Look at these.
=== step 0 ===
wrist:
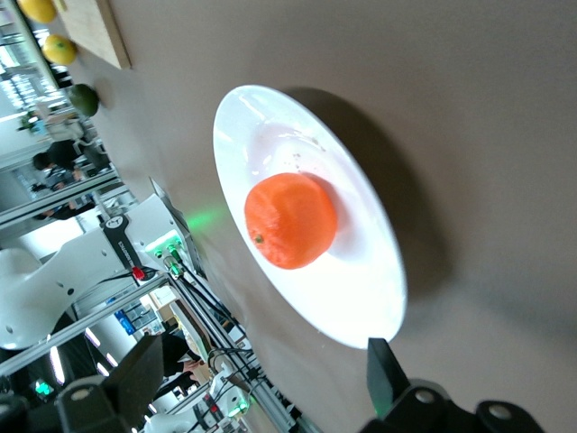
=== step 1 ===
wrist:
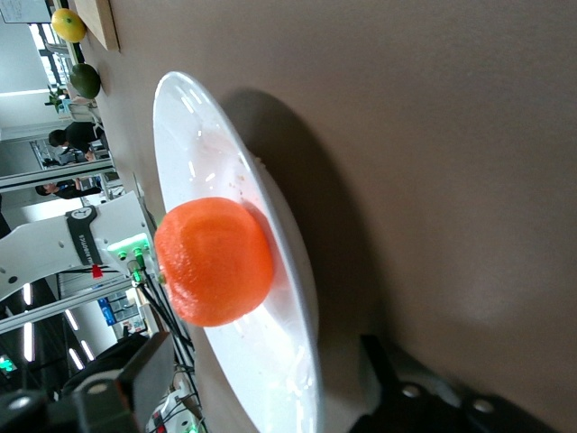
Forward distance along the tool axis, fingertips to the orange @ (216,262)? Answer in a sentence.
The fingertips would draw level with the orange @ (216,262) after a forward move of 0.5 inches.
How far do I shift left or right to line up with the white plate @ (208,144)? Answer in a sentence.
For the fingers to line up with the white plate @ (208,144), the hand should shift 1.6 inches to the left.
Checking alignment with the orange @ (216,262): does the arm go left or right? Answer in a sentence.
The side of the gripper that the orange @ (216,262) is on is the left.
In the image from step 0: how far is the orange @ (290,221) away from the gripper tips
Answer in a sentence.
The separation between the fingertips and the orange @ (290,221) measures 3.7 inches.
